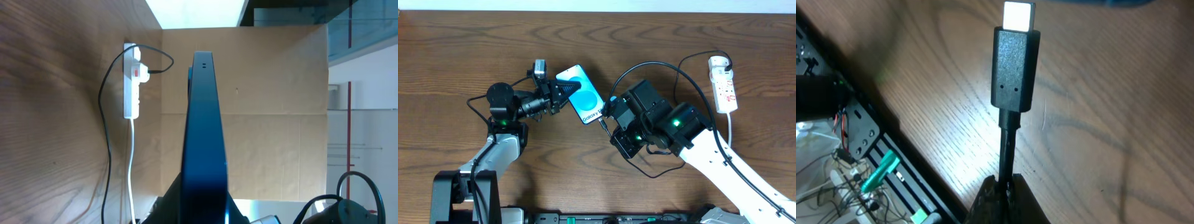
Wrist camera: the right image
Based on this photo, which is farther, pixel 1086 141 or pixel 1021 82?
pixel 1086 141

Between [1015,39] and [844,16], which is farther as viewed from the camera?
[844,16]

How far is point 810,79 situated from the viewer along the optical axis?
33.2 centimetres

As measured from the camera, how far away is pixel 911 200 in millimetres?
350

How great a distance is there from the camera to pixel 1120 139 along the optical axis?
0.26 metres

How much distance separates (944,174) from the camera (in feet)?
1.11

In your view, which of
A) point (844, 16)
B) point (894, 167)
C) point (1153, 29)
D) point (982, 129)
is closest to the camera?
point (1153, 29)

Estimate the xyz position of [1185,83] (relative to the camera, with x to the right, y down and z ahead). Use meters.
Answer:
(0.184, -0.027, 0.231)

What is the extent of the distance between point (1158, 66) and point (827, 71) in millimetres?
438

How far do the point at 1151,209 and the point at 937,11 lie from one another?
0.34 metres

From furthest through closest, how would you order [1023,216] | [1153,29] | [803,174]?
[803,174]
[1153,29]
[1023,216]

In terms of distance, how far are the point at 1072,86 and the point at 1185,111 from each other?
10.9 cm

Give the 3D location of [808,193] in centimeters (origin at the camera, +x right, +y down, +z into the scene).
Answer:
(-121.0, 53.1, 160.0)

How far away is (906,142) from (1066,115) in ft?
0.75

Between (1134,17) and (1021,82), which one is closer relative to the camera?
(1021,82)

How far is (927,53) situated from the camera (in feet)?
1.07

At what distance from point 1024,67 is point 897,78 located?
30.9cm

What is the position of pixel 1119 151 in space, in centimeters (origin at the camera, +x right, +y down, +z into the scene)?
(13.2, 4.2, 25.7)

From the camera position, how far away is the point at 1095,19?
0.25m

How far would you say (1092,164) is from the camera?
0.27 m

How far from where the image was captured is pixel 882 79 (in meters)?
0.36

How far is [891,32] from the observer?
344 mm

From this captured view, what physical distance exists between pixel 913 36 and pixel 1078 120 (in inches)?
9.52
